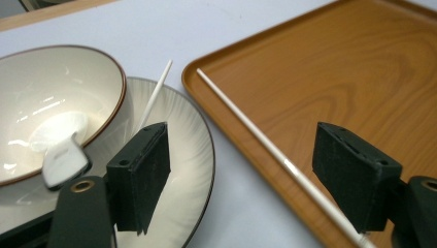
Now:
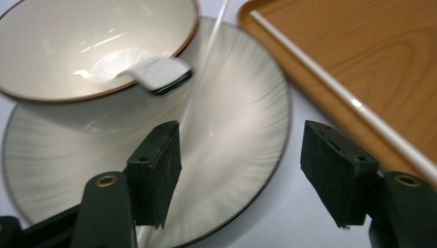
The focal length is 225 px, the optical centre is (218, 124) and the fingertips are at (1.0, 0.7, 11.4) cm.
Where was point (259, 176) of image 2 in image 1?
[181, 238]
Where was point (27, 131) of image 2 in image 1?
out of view
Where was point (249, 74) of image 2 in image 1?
[187, 132]
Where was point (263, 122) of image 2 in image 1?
[196, 180]
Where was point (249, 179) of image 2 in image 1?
[173, 241]
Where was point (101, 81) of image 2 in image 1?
[43, 147]
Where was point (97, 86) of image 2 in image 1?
[39, 153]
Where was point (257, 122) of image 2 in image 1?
[191, 180]
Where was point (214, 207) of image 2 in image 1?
out of view
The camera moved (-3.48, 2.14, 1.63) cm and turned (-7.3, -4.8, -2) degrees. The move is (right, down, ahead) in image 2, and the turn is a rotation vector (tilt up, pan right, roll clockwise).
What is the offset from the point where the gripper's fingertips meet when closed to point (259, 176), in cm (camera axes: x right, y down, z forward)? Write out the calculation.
Same point in image 1: (181, 238)
Lens distortion: small
Corrected for the turn = (181, 238) rotated by (7.3, 4.8, 2) degrees = (198, 202)
Disparity in x = 198 - 259 = -61 px
Pixels from centre = 198 - 218 = -20 px
Depth = (focal length · move right - pixels from centre · move ahead) / disparity = (225 · (-3.48) - (-20) · 1.63) / (-61) = (-783 - (-32.6)) / (-61) = -750.4 / (-61) = 12.3 cm
Right of the camera = (x - centre x) · depth / focal length = (259 - 218) · 12.3 / 225 = 2.2 cm
Down from the camera = (y - centre y) · depth / focal length = (176 - 124) · 12.3 / 225 = 2.8 cm
Offset = (right, down, depth) - fingertips = (2.2, 2.8, 12.3) - (1.0, 0.7, 11.4) = (1.2, 2.1, 0.9) cm
Between the fingers? no
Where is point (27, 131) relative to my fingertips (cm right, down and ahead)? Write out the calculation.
Same point in image 1: out of view, so can't triangulate
Estimated depth ≈ 14.3 cm
Right of the camera ≈ -12.3 cm
Down from the camera ≈ 0.5 cm
Offset = (right, down, depth) - fingertips = (-12.3, 0.5, 14.3) - (1.0, 0.7, 11.4) = (-13.3, -0.2, 2.9) cm
Between the fingers? no
